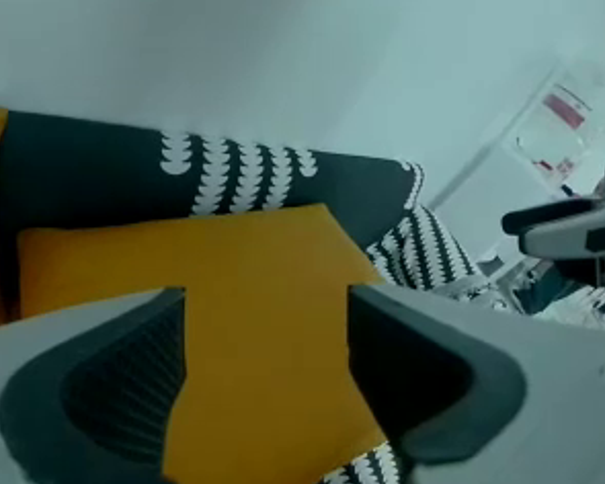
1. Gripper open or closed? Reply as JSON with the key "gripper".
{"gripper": "open"}
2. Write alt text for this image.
Wrist-camera view of a mustard cushion in front of dark cushions with white patterns, with gripper fingers in the foreground.
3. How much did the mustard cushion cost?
I can't tell the cushion's price from a photo.
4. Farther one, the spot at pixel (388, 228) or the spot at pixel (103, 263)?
The spot at pixel (388, 228).
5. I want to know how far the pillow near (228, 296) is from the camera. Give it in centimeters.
38.9 centimeters.
